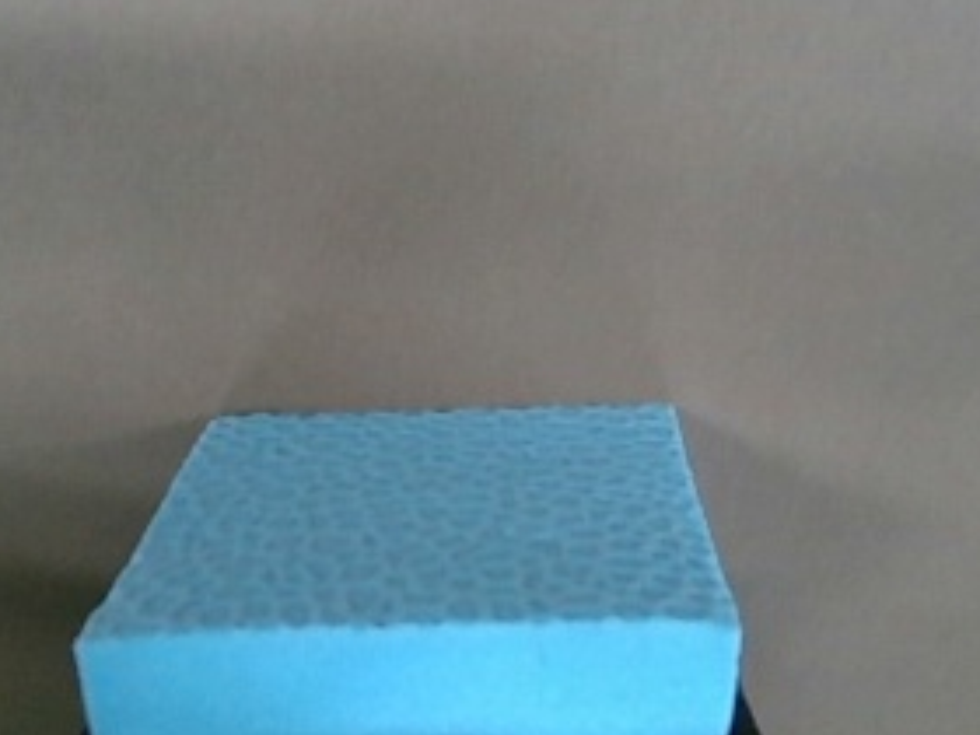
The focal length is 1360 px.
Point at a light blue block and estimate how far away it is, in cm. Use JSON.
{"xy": [411, 659], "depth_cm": 12.0}
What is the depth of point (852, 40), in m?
0.166
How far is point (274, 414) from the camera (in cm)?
17.5
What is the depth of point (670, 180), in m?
0.170
